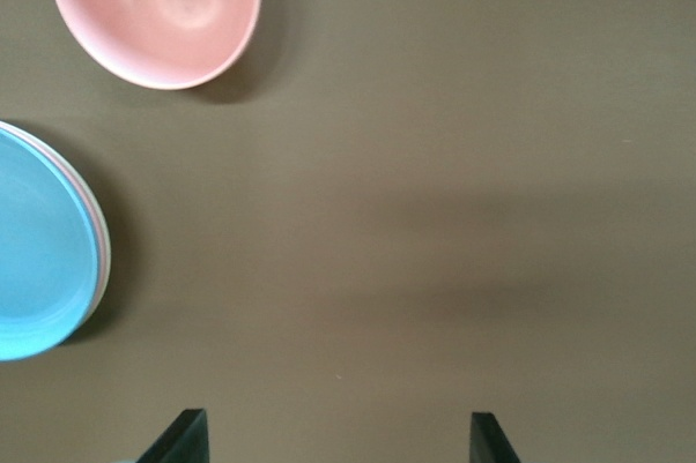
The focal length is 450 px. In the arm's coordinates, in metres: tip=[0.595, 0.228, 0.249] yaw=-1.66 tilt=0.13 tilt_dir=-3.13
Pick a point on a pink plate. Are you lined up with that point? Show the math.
Pink plate: at (160, 34)
Spot straight below the gripper: (354, 259)
Error right in the picture ≈ -0.145 m
Error up in the picture ≈ 0.187 m
Picture right, in the arm's axes = (cos(yaw), sin(yaw)) = (cos(-1.66), sin(-1.66)) = (-0.089, -0.996)
Picture up, in the arm's axes = (-sin(yaw), cos(yaw)) = (0.996, -0.089)
Move = error right × picture right + error up × picture up = -0.145 × (-0.089, -0.996) + 0.187 × (0.996, -0.089) = (0.199, 0.128) m
Goal = tip + move = (0.595, 0.228) + (0.199, 0.128) = (0.794, 0.356) m
Length of the move = √(0.199² + 0.128²) = 0.237 m
Lined up (within 0.02 m)? 0.237 ≥ 0.02, so no
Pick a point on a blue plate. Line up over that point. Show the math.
Blue plate: at (50, 261)
Spot straight below the gripper: (354, 259)
Error right in the picture ≈ -0.259 m
Error up in the picture ≈ 0.009 m
Picture right, in the arm's axes = (cos(yaw), sin(yaw)) = (cos(-1.66), sin(-1.66)) = (-0.089, -0.996)
Picture up, in the arm's axes = (-sin(yaw), cos(yaw)) = (0.996, -0.089)
Move = error right × picture right + error up × picture up = -0.259 × (-0.089, -0.996) + 0.009 × (0.996, -0.089) = (0.032, 0.257) m
Goal = tip + move = (0.595, 0.228) + (0.032, 0.257) = (0.627, 0.485) m
Length of the move = √(0.032² + 0.257²) = 0.259 m
Lined up to begin with (within 0.02 m)? 0.259 ≥ 0.02, so no
